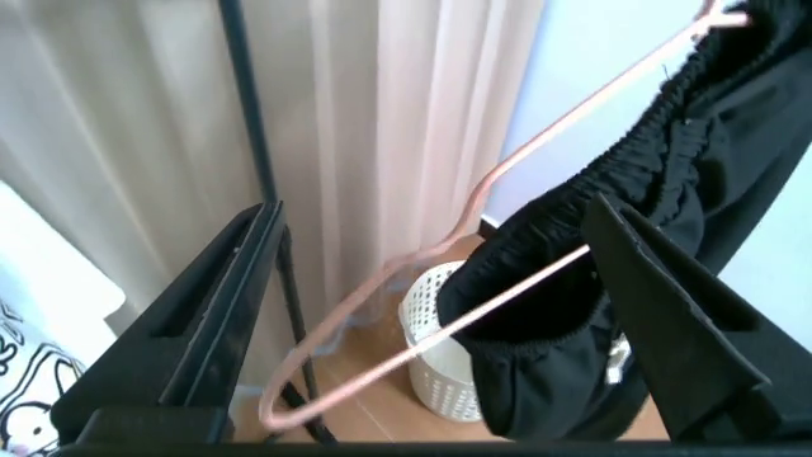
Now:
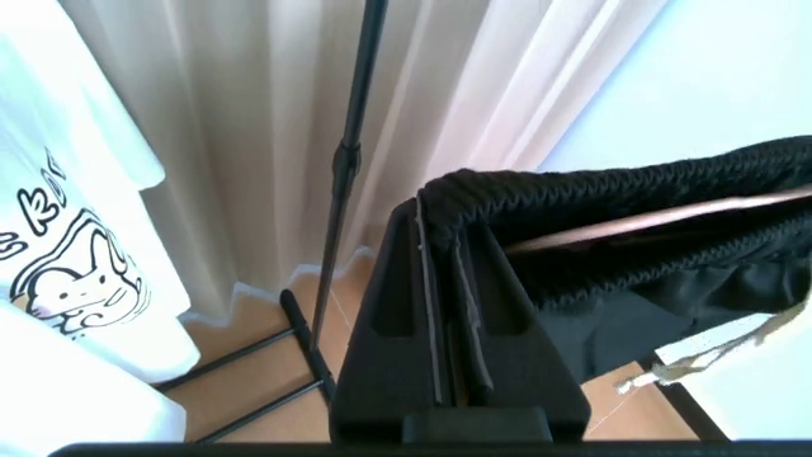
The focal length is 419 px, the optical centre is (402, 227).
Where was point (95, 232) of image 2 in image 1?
[58, 362]
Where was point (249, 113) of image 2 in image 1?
[191, 221]
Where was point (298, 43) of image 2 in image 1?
[217, 150]
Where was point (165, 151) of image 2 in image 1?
[121, 276]
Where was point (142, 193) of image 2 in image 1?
[107, 319]
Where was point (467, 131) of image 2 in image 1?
[403, 181]
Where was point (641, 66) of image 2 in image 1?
[538, 83]
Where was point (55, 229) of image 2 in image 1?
[15, 366]
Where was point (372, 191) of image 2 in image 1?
[333, 259]
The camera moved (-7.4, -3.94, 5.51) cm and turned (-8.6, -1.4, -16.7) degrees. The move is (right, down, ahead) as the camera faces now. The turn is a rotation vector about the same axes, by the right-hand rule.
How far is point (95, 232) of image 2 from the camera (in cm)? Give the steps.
Same point in image 1: (58, 362)
Lens distortion: small
Without the rotation = (58, 362) rotated by (8.6, 1.4, 16.7) degrees = (66, 197)
Parallax in y = 197 - 232 = -35 px
Pixels from centre = 197 - 227 = -30 px
Depth = (focal length × move down - pixels from centre × move ahead) / parallax = (419 × (-3.94) - (-30) × 5.51) / (-35) = (-1650.86 - (-165.3)) / (-35) = -1485.56 / (-35) = 42.4 cm
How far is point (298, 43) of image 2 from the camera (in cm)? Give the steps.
Same point in image 1: (217, 150)
Lens distortion: small
Without the rotation = (217, 150) rotated by (8.6, 1.4, 16.7) degrees = (260, 33)
Parallax in x = 260 - 298 = -38 px
Pixels from centre = 260 - 402 = -142 px
Depth = (focal length × move right - pixels from centre × move ahead) / parallax = (419 × (-7.4) - (-142) × 5.51) / (-38) = (-3100.6 - (-782.42)) / (-38) = -2318.18 / (-38) = 61.0 cm
